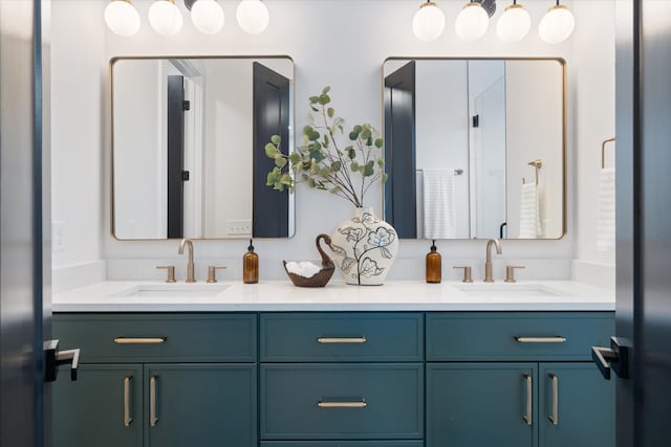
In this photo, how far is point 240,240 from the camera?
79.7 inches

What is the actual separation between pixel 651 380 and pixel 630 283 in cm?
15

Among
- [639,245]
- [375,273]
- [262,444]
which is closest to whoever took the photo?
[639,245]

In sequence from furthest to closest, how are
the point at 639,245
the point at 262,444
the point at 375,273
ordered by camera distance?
the point at 375,273
the point at 262,444
the point at 639,245

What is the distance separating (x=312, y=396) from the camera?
56.3 inches

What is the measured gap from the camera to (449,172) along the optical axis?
199cm

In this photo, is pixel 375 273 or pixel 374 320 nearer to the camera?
pixel 374 320

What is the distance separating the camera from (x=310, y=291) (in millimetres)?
1703

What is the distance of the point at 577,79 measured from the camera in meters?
2.01

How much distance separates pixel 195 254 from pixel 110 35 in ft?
3.69

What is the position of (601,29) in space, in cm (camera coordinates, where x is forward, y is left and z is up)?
(183, -115, 84)

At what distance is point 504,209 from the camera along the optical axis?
200cm

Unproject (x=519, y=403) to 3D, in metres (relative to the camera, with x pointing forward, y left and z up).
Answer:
(1.44, -0.62, -0.61)

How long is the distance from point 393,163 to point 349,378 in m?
1.02

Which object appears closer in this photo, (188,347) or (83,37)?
(188,347)

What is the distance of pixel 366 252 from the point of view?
5.97 ft

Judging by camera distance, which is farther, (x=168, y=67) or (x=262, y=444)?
(x=168, y=67)

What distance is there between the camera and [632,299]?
0.67m

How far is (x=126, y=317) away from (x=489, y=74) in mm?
1843

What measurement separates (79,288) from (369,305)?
4.06 ft

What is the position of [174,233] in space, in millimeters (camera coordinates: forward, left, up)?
(2006, 760, -49)

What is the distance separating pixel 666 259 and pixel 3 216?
89cm

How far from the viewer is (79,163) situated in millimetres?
1822
